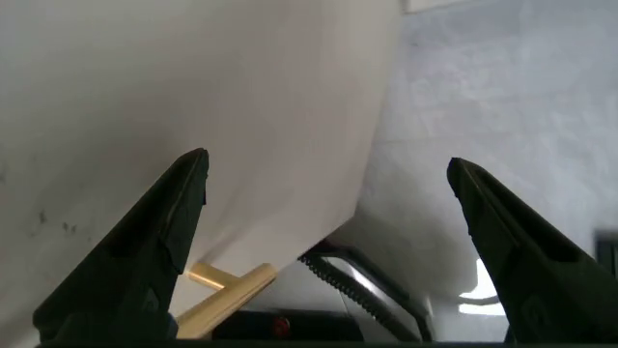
(1) dist pixel (567, 65) to pixel (440, 161)? In mm, please.
Solution: 293 mm
(2) Is pixel (440, 161) out past 300 mm from the camera? (Y/N)
Solution: Y
(3) Find the depth of pixel (582, 108). In mm, please.
Solution: 598 mm
(4) Estimate the distance from the camera to pixel (567, 65). In mm, please.
Solution: 608 mm
(5) How far is pixel (608, 102) away from pixel (516, 118)? In mm, please.
Solution: 150 mm
(6) Check whether the distance from the camera to pixel (595, 146) is below 400 mm. (Y/N)
Solution: N
(7) Range to pixel (432, 79)? In mm, please.
Solution: 684 mm
